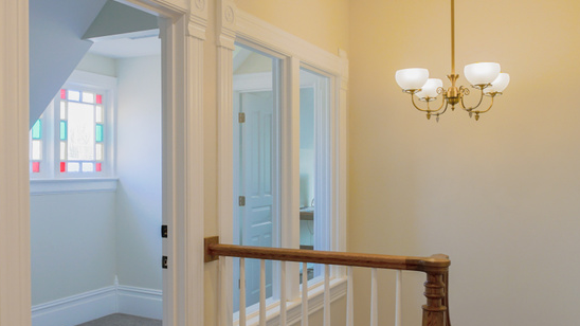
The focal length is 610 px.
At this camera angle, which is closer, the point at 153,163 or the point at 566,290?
the point at 566,290

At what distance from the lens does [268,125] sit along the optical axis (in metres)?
4.89

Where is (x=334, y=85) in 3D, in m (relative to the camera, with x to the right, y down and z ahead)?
(0.31, -0.55, 4.46)

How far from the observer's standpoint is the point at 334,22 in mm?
4417

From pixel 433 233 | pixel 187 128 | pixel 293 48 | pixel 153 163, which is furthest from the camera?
pixel 153 163

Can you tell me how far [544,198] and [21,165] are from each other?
3358 millimetres

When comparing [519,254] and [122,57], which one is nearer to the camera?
[519,254]

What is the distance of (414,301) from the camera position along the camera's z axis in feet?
14.3

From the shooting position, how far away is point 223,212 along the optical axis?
9.48 ft

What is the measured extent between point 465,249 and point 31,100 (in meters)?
2.96

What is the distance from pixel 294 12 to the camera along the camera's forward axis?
3759 mm

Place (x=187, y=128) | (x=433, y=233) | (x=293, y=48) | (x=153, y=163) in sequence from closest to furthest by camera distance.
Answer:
(x=187, y=128)
(x=293, y=48)
(x=433, y=233)
(x=153, y=163)

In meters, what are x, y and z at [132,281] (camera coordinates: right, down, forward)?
(-1.40, 1.05, 5.33)

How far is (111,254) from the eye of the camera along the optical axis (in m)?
5.36

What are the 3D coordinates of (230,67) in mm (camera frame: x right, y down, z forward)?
(-288, -454, 2926)

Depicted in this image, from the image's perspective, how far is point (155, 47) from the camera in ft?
16.6

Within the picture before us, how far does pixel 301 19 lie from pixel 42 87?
160cm

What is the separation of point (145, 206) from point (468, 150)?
8.93 feet

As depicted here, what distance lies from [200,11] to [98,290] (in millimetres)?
3319

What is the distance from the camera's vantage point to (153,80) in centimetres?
535

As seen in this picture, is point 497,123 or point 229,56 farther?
point 497,123

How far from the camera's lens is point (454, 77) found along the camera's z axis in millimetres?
3517

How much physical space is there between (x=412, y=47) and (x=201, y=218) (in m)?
2.41
